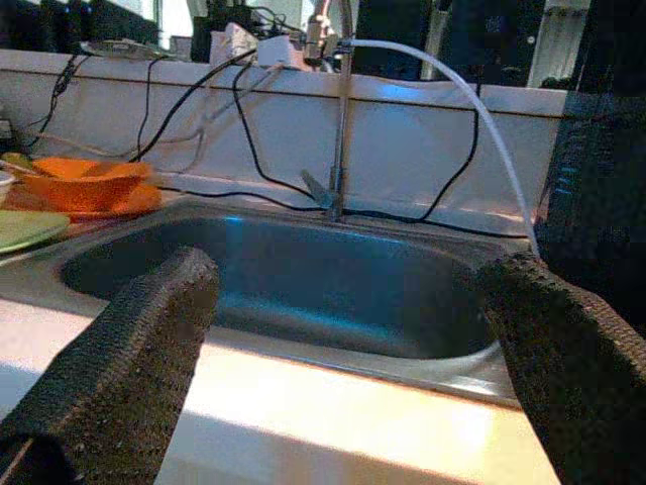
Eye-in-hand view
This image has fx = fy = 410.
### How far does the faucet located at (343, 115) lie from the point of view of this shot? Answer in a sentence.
The camera's distance to the faucet located at (343, 115) comes out to 62.6 cm.

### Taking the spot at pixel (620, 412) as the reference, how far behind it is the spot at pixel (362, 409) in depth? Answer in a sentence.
The distance from the camera to the spot at pixel (362, 409) exceeds that to the spot at pixel (620, 412) by 17.5 cm.

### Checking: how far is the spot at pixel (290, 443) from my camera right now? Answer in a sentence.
The spot at pixel (290, 443) appears at a camera distance of 21.2 cm.

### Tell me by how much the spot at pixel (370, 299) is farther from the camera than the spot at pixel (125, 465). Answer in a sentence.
Depth-wise, the spot at pixel (370, 299) exceeds the spot at pixel (125, 465) by 57.7 cm.

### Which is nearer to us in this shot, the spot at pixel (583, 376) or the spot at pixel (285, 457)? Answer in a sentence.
Of the spot at pixel (583, 376) and the spot at pixel (285, 457), the shallower in depth is the spot at pixel (583, 376).

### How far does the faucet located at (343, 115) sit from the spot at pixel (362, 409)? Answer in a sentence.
Measured in 3D, the distance from the spot at pixel (362, 409) to the faucet located at (343, 115) is 48.5 cm.

